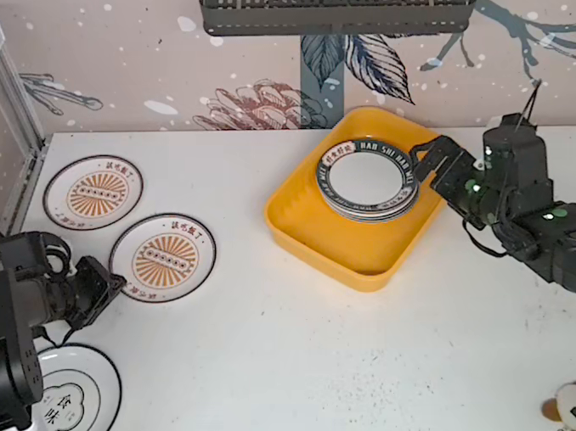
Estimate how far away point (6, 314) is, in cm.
53.9
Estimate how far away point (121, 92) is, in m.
1.192
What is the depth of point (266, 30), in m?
0.921
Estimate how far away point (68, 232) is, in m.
1.070
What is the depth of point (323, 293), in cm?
100.0
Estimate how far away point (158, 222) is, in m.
1.083
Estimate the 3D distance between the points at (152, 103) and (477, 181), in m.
0.698
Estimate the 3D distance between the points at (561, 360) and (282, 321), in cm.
42.5
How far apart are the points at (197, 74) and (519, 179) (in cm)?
69.5
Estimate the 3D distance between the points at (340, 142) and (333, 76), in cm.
13.1
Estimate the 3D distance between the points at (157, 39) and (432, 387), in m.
0.744
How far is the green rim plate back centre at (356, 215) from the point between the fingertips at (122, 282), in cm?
40.4
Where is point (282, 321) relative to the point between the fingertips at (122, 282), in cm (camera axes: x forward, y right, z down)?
-4.2, 26.3, 5.5
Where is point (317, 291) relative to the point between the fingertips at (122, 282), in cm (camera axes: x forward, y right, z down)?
-0.9, 31.8, 1.2
